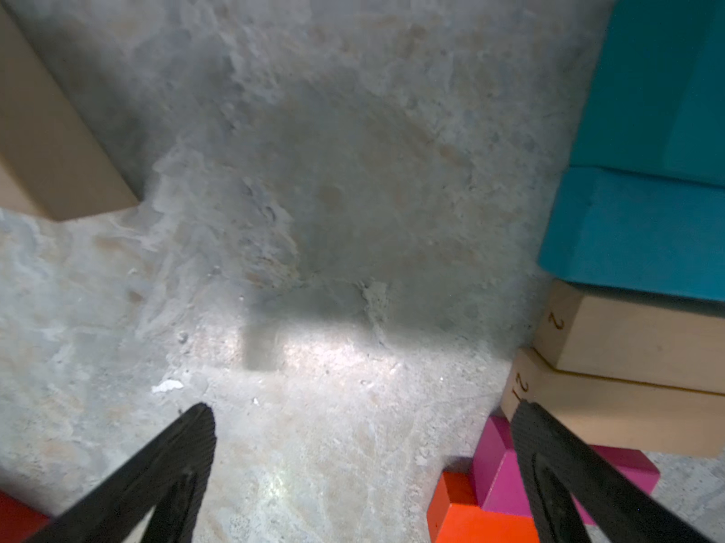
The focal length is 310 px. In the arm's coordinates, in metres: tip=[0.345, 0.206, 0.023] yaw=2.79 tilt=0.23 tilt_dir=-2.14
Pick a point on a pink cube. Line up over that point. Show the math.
Pink cube: pixel (496, 478)
Where the gripper would land: (359, 396)
Gap right in the image ≈ 0.049 m
Gap up in the image ≈ -0.024 m
Image right, in the arm's axes = (cos(yaw), sin(yaw)) = (cos(2.79), sin(2.79)) = (-0.939, 0.344)
Image up, in the arm's axes = (-sin(yaw), cos(yaw)) = (-0.344, -0.939)
Move = gap right × image right + gap up × image up = 0.049 × (-0.939, 0.344) + (-0.024) × (-0.344, -0.939) = (-0.038, 0.039) m
Target = tip + move = (0.345, 0.206) + (-0.038, 0.039) = (0.307, 0.245) m
Length of the move = √((-0.038)² + 0.039²) = 0.054 m
Lined up to begin with (within 0.02 m)? 0.054 ≥ 0.02, so no
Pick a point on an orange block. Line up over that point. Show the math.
Orange block: pixel (460, 523)
Where the gripper would land: (359, 396)
Gap right in the image ≈ 0.040 m
Gap up in the image ≈ -0.047 m
Image right, in the arm's axes = (cos(yaw), sin(yaw)) = (cos(2.79), sin(2.79)) = (-0.939, 0.344)
Image up, in the arm's axes = (-sin(yaw), cos(yaw)) = (-0.344, -0.939)
Move = gap right × image right + gap up × image up = 0.040 × (-0.939, 0.344) + (-0.047) × (-0.344, -0.939) = (-0.021, 0.058) m
Target = tip + move = (0.345, 0.206) + (-0.021, 0.058) = (0.324, 0.264) m
Length of the move = √((-0.021)² + 0.058²) = 0.062 m
Lined up to begin with (within 0.02 m)? 0.062 ≥ 0.02, so no
